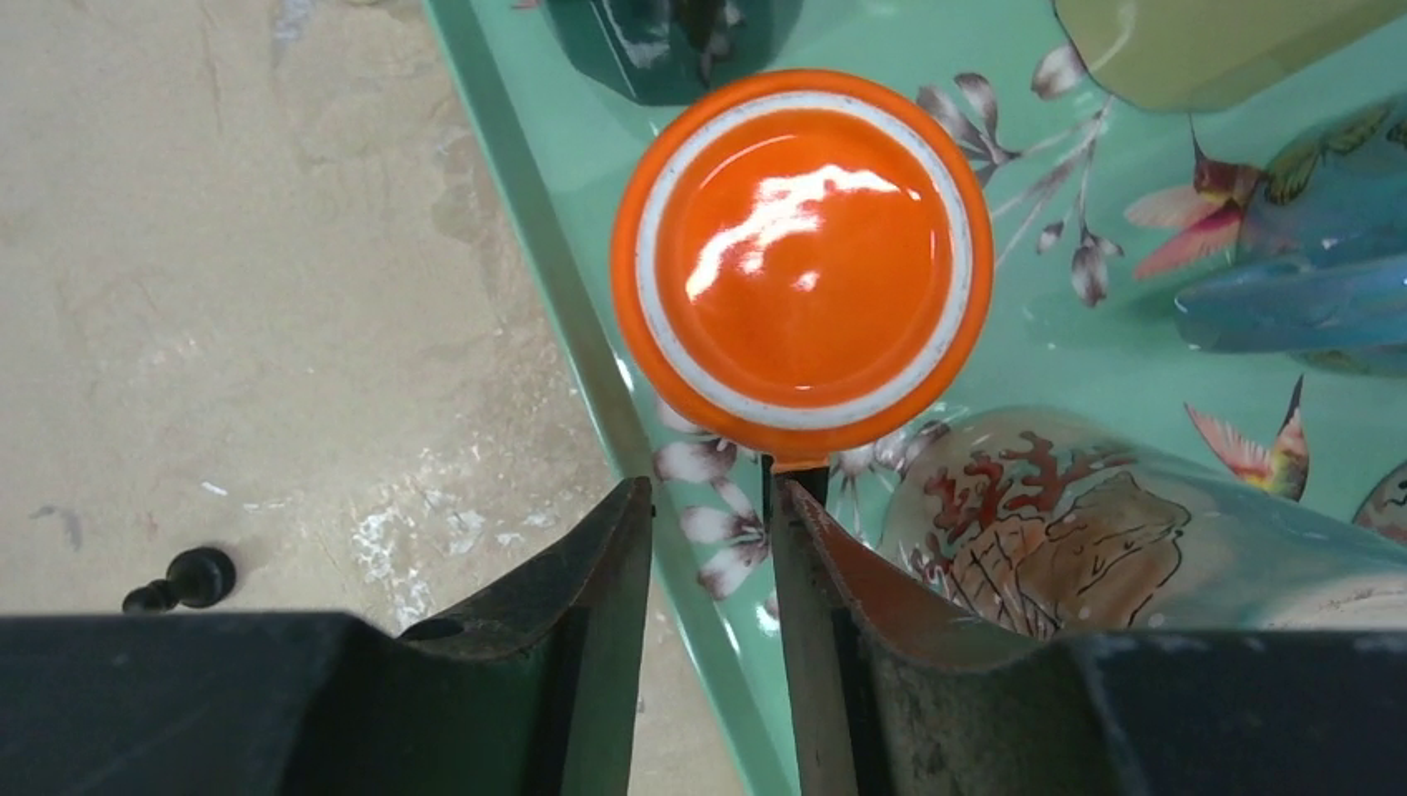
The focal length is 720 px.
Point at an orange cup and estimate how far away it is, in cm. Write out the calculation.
Position in the image: (803, 232)
Opposite edges: (706, 427), (898, 95)
Apparent span = sqrt((898 - 706)^2 + (427 - 95)^2) = 384 px
Physical span: about 7.8 cm
Distance = focal length * physical span / apparent span = 720 * 7.8 / 384 = 14.6 cm
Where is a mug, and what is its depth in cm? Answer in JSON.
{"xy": [1306, 297], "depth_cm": 16.1}
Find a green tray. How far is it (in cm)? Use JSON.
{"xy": [1097, 360], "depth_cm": 23.4}
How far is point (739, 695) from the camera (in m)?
0.245
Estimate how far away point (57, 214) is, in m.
0.240
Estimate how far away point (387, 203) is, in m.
0.238
